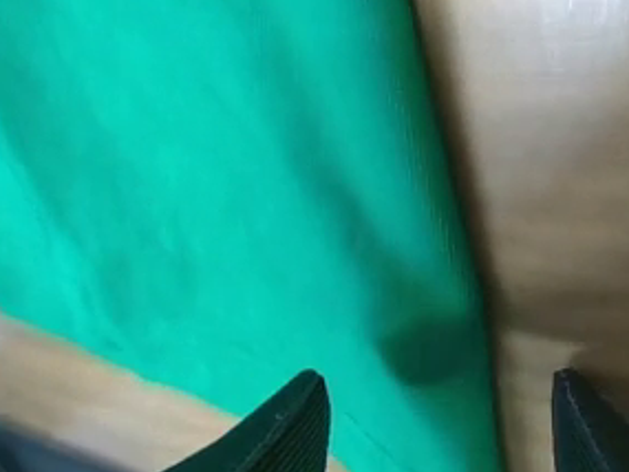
Give the depth of the surface at (x=621, y=378) relative to the camera.
A: 45.6 centimeters B: 24.6 centimeters C: 13.2 centimeters D: 84.6 centimeters
C
quick q: the surface at (x=73, y=54) farther from cam than the surface at (x=592, y=95)?
A: Yes B: No
A
does the camera sit more than 20 centimeters from the surface at (x=515, y=58)
A: Yes B: No
B
Who is nearer to the camera, the surface at (x=84, y=287) or the surface at (x=201, y=223)?
A: the surface at (x=201, y=223) B: the surface at (x=84, y=287)
A
